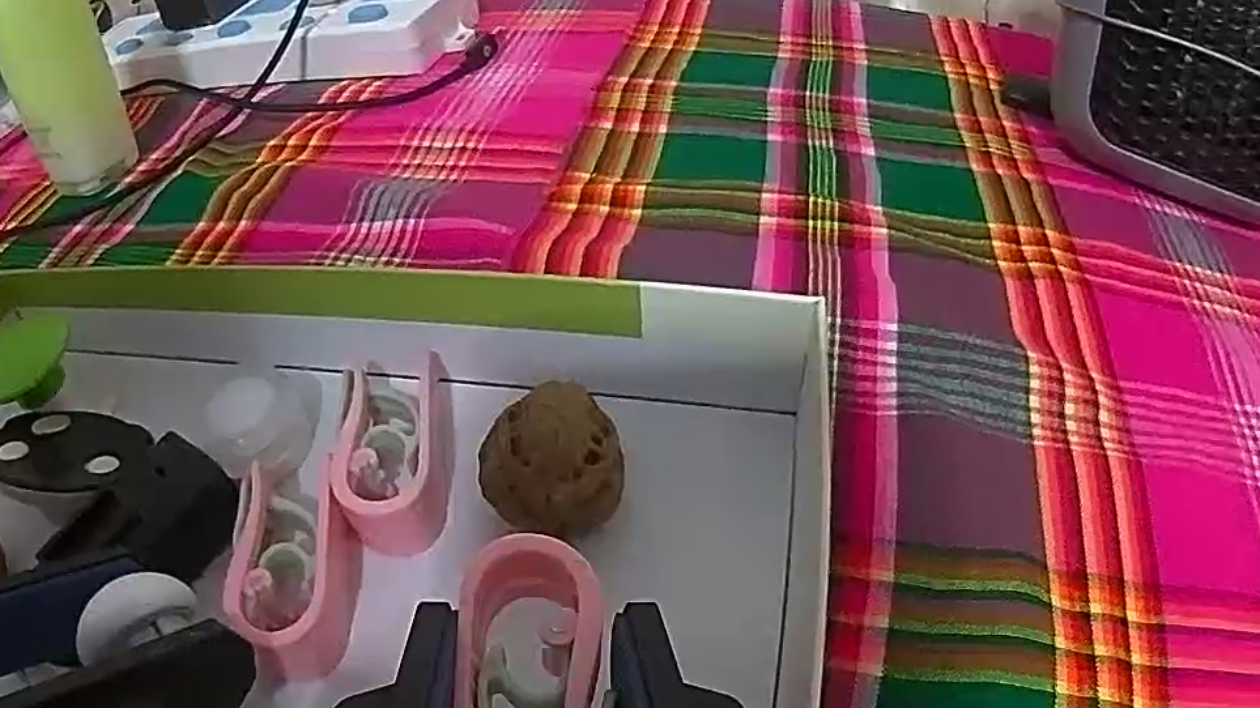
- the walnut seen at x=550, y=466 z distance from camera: 14.9 centimetres
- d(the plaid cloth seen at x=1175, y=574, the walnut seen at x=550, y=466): 14.3 centimetres
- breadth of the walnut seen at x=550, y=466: 2.8 centimetres
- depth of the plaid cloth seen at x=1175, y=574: 13.4 centimetres
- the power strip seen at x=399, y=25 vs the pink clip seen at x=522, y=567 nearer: the pink clip
